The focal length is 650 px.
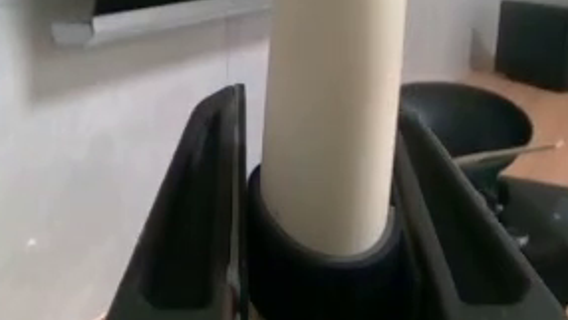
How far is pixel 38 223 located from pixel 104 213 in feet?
0.324

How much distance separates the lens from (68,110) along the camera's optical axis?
26.52 inches

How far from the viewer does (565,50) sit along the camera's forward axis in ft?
5.616

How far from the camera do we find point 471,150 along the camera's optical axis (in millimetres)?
1111

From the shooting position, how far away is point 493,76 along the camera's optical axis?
1.888 m

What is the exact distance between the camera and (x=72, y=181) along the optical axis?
2.298 ft

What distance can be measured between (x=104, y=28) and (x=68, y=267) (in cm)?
29.3

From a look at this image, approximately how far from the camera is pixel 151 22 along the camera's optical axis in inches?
24.81

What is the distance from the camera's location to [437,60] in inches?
65.73

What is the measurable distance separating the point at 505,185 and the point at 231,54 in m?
0.482

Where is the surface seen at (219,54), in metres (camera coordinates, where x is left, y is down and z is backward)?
(0.091, -0.149, -0.894)

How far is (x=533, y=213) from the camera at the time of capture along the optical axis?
103.4cm

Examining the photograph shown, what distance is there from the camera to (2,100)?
601 millimetres

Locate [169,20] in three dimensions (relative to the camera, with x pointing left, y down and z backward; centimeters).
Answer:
(11.7, -14.3, -64.8)

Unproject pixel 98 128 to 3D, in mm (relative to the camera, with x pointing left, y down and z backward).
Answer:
(210, -37, -717)
